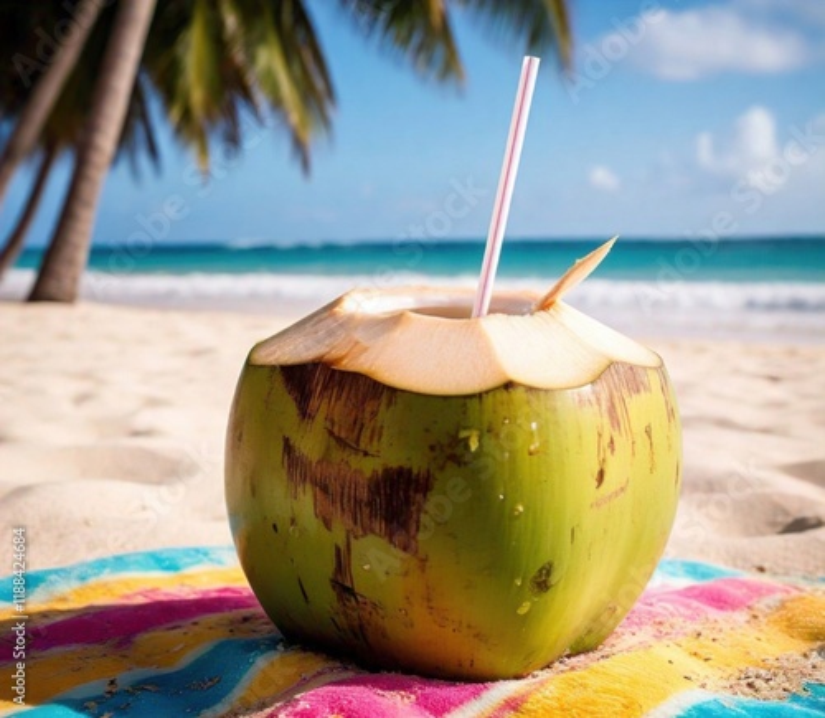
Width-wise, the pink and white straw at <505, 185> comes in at 5 mm.
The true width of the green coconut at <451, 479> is 166 mm.
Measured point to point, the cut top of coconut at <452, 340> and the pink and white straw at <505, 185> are 68 mm apart.
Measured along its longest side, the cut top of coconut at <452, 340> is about 153 mm.
